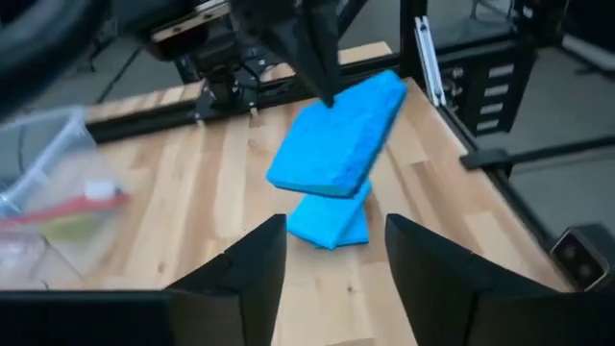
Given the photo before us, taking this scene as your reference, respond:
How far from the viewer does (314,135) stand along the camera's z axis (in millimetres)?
192

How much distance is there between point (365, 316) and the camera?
0.965 ft

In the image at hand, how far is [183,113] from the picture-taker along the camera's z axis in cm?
63.1

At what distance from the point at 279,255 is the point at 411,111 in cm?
48.5

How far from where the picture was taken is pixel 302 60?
18.4 centimetres

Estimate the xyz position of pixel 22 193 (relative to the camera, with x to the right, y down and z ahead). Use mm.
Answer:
(-278, 17, 299)

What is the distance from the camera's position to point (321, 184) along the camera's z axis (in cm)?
15.0

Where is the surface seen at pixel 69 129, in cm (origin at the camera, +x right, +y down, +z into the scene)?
(-28.9, -5.6, 37.1)

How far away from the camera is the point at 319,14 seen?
189mm

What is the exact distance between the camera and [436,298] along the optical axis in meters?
0.07

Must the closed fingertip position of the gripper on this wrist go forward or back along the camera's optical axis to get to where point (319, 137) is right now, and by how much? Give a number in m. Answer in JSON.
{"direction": "forward", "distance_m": 0.074}

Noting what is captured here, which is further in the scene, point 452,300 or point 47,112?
point 47,112

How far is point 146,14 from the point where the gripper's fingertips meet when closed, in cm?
16.8

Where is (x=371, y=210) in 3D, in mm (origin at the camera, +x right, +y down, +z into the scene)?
(76, 43, 384)

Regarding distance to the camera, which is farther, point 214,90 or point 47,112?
point 214,90

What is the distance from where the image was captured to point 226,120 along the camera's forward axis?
0.61 meters

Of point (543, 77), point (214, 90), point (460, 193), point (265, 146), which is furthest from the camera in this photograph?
point (543, 77)

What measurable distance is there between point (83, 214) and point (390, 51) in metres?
0.63

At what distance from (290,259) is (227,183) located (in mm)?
179

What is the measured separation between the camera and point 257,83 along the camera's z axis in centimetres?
62.0

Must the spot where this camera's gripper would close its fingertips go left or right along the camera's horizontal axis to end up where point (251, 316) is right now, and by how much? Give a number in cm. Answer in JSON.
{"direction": "left", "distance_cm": 2.2}

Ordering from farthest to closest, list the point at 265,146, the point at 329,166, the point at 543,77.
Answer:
the point at 543,77 > the point at 265,146 > the point at 329,166

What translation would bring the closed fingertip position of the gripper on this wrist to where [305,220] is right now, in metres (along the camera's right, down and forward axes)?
(-0.015, 0.031, 0.243)

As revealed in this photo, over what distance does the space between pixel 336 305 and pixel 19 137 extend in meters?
0.48

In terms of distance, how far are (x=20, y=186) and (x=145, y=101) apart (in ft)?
1.63

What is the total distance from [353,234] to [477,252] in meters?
0.13
